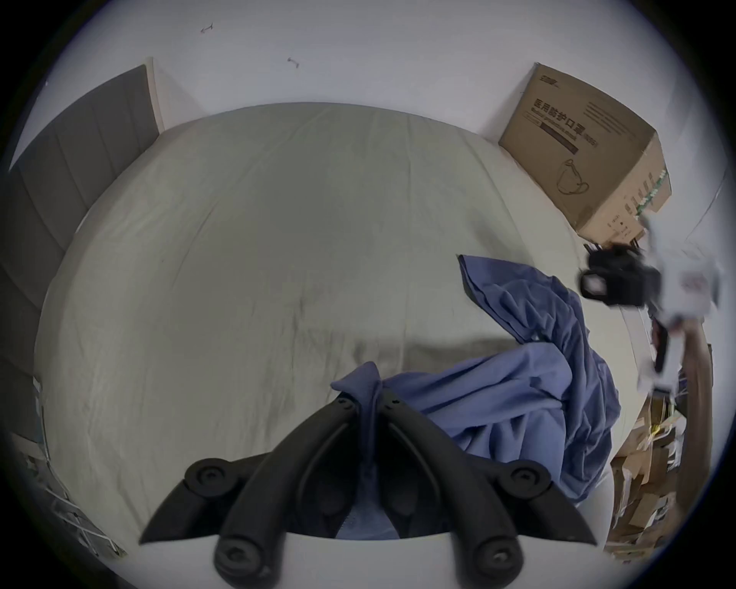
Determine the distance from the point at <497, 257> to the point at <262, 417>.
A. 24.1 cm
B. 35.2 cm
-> B
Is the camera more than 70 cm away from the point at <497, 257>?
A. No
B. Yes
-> A
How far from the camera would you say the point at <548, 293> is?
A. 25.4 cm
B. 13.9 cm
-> A
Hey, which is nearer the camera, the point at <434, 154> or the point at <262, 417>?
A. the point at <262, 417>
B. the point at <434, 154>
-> A
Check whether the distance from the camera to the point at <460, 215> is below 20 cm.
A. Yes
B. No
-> B
